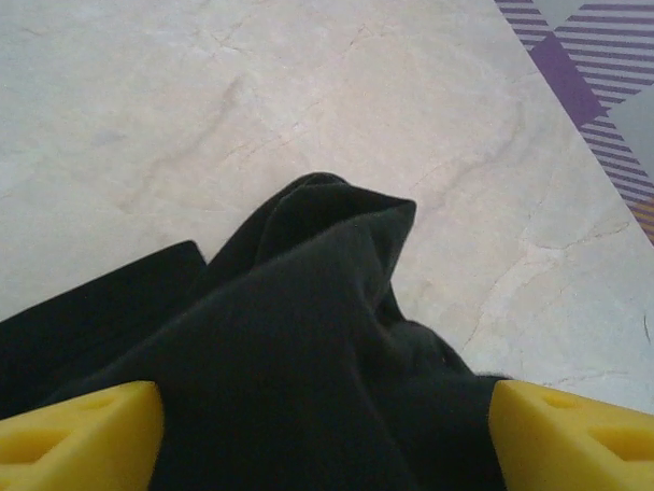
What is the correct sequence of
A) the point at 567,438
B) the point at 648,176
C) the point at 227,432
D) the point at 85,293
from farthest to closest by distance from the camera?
the point at 648,176 → the point at 85,293 → the point at 227,432 → the point at 567,438

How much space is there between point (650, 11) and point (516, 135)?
15.6cm

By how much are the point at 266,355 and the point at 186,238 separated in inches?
4.31

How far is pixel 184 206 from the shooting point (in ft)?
0.64

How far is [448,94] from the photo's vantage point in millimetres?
283

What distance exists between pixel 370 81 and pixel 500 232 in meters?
0.12

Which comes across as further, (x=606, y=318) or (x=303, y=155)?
(x=606, y=318)

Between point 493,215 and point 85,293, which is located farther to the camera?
point 493,215

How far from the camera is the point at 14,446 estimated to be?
6.7 centimetres

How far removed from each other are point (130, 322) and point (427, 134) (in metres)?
0.20

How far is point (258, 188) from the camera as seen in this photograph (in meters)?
0.21

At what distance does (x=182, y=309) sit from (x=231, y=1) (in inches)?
6.97

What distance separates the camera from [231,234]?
199 mm

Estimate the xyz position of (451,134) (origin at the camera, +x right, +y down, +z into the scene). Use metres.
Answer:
(0.080, -0.072, 0.273)

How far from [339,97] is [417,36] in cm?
9.0

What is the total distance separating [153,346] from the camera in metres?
0.10

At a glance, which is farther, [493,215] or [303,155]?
[493,215]

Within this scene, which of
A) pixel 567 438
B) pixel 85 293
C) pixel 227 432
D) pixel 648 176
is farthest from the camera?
pixel 648 176

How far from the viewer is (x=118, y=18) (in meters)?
0.21

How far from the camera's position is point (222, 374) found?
0.09 metres

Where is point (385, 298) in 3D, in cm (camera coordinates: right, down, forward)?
(2.9, 2.7, 21.2)

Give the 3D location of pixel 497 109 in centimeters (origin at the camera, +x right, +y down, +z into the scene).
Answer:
(12.1, -9.6, 29.8)

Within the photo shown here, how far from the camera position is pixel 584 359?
26.2 centimetres
